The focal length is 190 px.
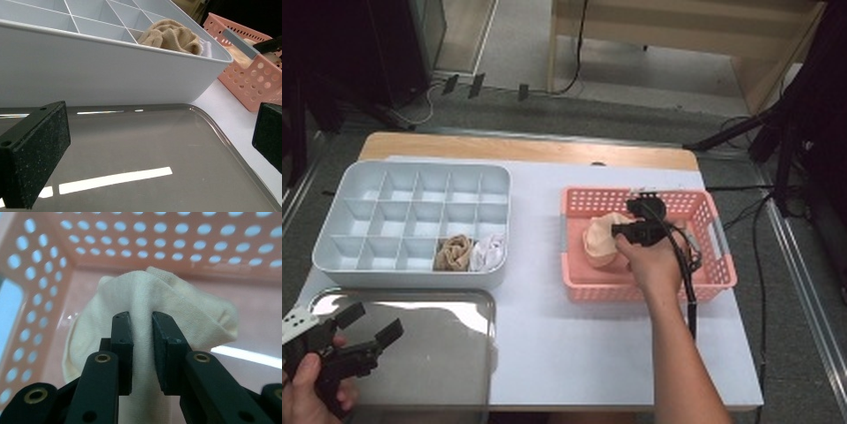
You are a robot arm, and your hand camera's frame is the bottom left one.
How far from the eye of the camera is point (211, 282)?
17.7 centimetres

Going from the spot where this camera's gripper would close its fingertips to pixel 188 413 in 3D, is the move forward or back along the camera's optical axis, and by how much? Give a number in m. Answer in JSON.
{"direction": "back", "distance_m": 0.041}

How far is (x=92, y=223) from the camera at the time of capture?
0.14 m

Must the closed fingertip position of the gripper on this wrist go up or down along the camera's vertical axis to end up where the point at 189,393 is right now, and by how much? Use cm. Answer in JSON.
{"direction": "down", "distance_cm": 1.9}

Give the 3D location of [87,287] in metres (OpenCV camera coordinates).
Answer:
(-0.054, -0.031, 0.188)

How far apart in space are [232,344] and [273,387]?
0.11 meters

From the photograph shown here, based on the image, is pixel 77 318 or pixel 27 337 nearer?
pixel 27 337

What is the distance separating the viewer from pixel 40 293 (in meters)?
0.15

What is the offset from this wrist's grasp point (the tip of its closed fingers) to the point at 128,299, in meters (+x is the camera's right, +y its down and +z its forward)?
(-0.007, -0.019, 0.003)

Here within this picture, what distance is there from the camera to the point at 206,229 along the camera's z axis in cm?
13.4

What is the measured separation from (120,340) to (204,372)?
0.109 ft

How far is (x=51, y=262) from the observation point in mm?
159

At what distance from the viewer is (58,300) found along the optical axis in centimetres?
17.5

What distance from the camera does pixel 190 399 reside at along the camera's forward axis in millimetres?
70

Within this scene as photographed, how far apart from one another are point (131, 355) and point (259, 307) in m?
0.14

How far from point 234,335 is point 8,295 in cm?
22.9

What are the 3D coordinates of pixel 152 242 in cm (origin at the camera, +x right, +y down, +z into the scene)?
(0.9, -6.0, 15.3)

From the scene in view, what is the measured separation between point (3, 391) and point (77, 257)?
130 mm

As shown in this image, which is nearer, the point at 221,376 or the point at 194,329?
the point at 221,376

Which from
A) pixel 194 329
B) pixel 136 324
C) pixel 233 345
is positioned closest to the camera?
pixel 136 324

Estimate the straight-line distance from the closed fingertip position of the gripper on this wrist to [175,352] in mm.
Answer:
39

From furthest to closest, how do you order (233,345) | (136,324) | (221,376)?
(233,345) > (136,324) > (221,376)

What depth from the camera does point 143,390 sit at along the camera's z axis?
0.09 m

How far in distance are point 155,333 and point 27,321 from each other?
0.11 m

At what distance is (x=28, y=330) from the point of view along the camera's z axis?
14.3cm

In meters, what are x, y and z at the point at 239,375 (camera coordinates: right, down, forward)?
(0.075, 0.045, 0.154)

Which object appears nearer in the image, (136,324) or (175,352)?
(175,352)
